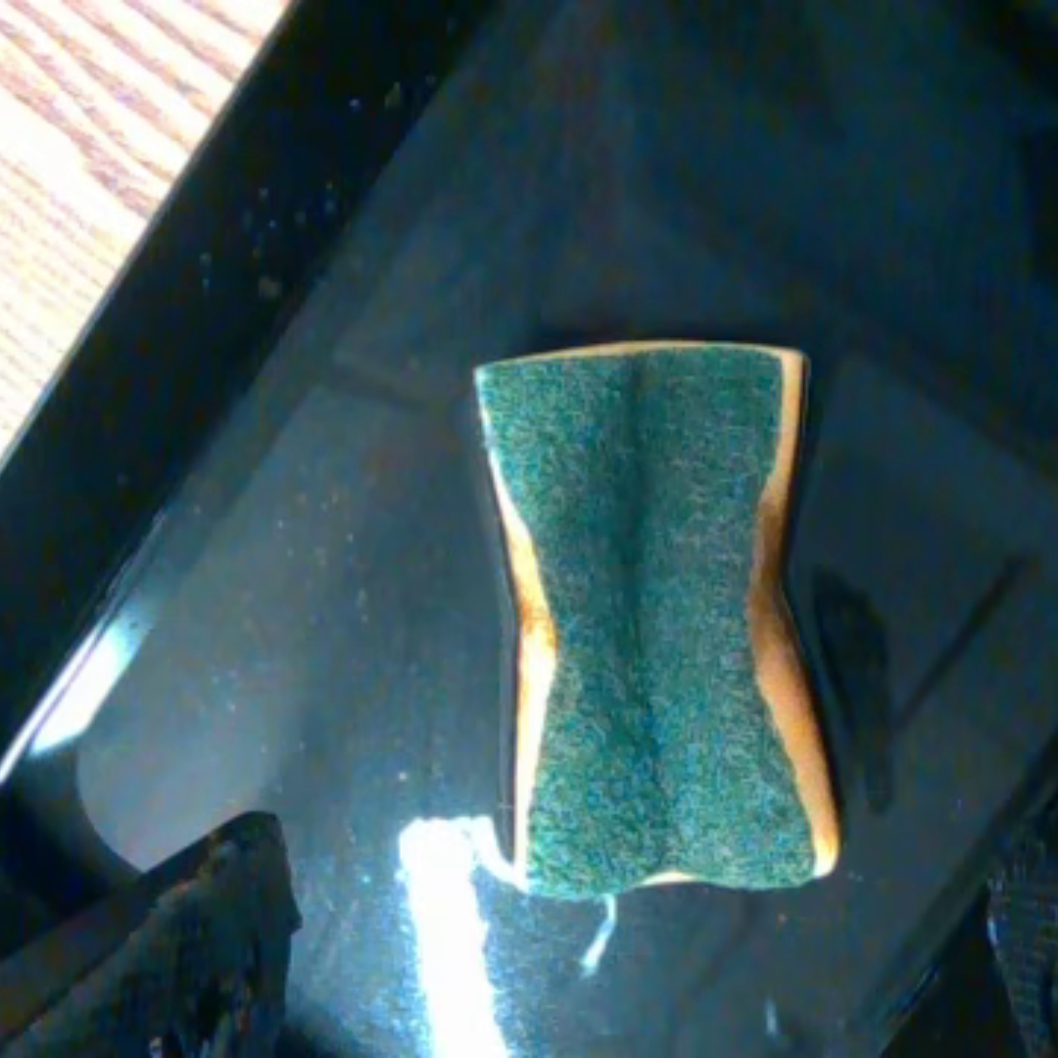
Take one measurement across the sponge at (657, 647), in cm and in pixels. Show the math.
Physical span ≈ 8.7 cm
Endpoints: (640, 341), (671, 881)
Span in the image = √((671 - 640)² + (881 - 341)²) = 541 px
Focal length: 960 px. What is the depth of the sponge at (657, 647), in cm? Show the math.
Depth = focal length · physical span / span in the image = 960 · 8.7 / 541 = 15.4 cm
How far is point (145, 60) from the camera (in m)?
0.19
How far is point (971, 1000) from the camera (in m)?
0.18
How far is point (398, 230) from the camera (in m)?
0.18
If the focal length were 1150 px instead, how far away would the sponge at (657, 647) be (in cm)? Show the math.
Depth = focal length · physical span / span in the image = 1150 · 8.7 / 541 = 18.5 cm
